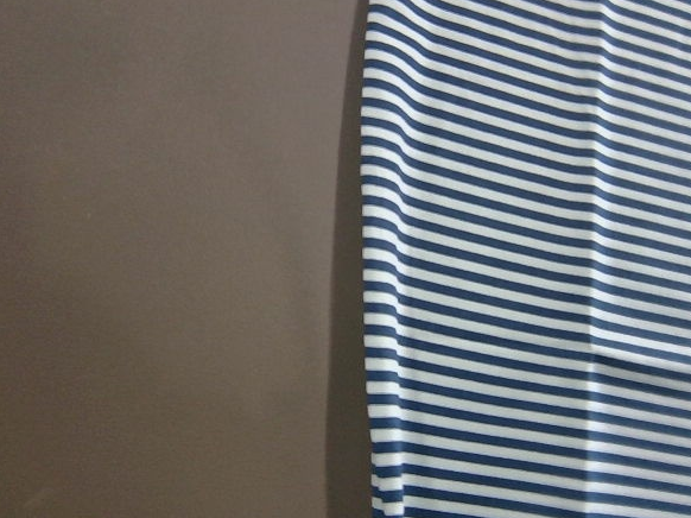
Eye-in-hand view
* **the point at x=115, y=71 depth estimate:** 6.7 inches
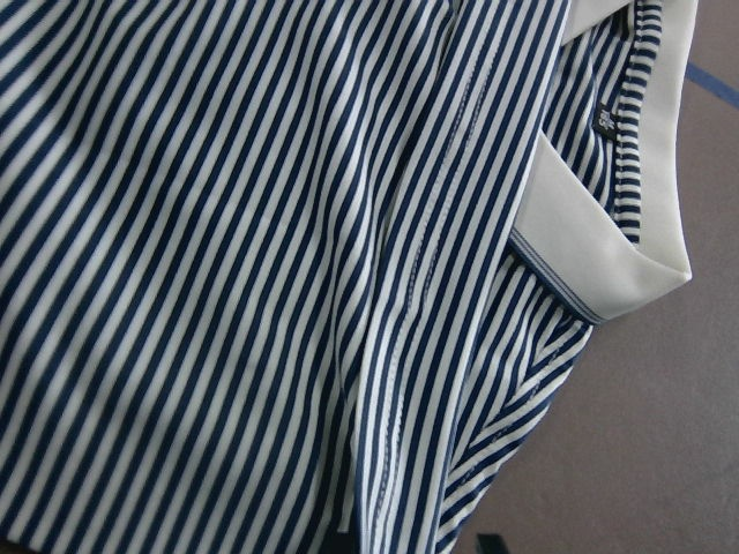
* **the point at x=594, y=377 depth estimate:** 8.6 inches
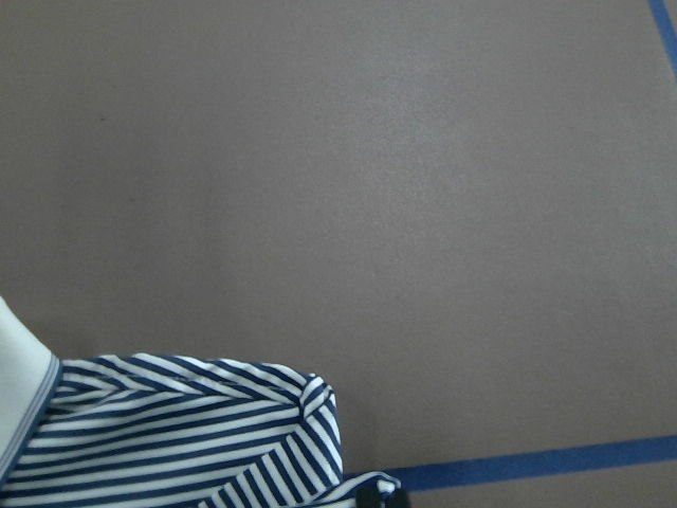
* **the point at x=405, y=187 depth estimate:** 9.9 inches
